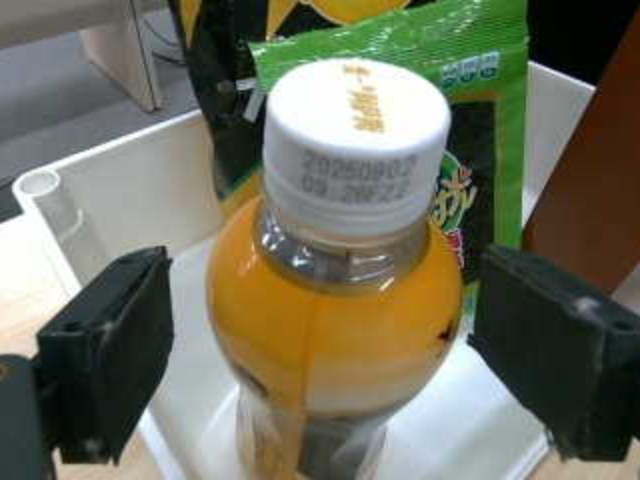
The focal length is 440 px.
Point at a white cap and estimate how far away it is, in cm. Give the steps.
Location: (359, 117)
Endpoints: (265, 132), (438, 161)
Apparent size = √((438 − 265)² + (161 − 132)²) = 175 px
Physical size ≈ 2.8 cm
Distance = focal length × physical size / apparent size = 440 × 2.8 / 175 = 7.0 cm
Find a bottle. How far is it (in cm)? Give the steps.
Location: (335, 293)
Endpoints: (209, 269), (459, 269)
Apparent size = 459 − 209 = 250 px
Physical size ≈ 4.7 cm
Distance = focal length × physical size / apparent size = 440 × 4.7 / 250 = 8.3 cm
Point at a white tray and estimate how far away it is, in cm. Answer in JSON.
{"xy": [121, 199], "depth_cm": 21.9}
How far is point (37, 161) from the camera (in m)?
1.332
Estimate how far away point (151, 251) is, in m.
0.094
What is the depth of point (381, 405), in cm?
9.3
